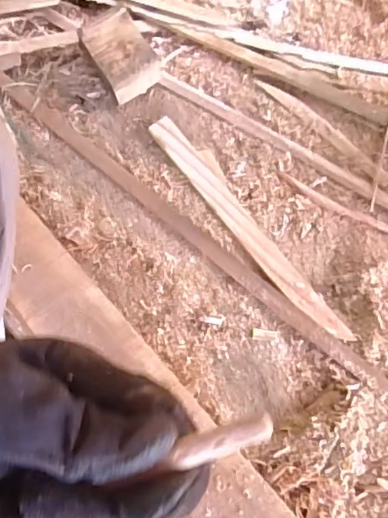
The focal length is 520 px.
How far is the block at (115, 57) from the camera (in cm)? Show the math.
Opposite edges: (95, 17), (143, 94)
Real span ≈ 14.0 cm
Span in the image = √((143 − 95)² + (94 − 17)²) = 91 px
Depth = focal length × real span / span in the image = 520 × 14.0 / 91 = 80.0 cm
